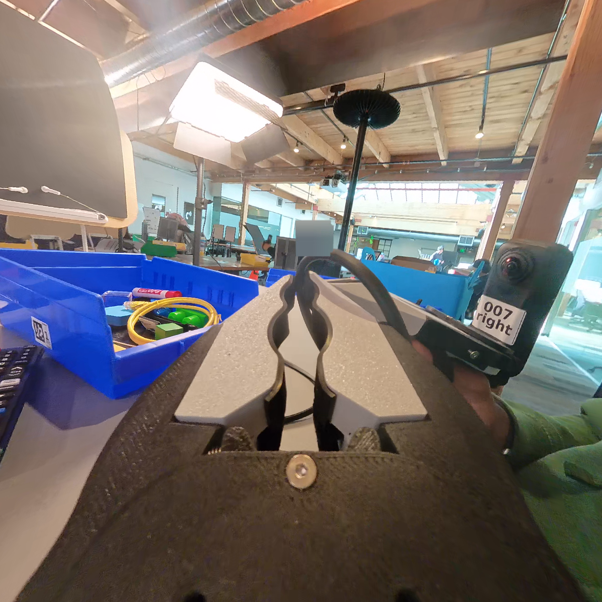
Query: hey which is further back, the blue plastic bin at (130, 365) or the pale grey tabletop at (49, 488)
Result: blue plastic bin
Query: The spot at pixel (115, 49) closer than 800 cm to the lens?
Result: Yes.
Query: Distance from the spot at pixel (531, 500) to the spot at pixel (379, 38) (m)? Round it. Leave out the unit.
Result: 2.73
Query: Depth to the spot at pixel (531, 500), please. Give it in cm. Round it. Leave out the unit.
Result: 17
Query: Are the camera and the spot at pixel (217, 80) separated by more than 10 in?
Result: Yes.
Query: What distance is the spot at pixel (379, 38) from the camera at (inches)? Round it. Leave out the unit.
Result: 74
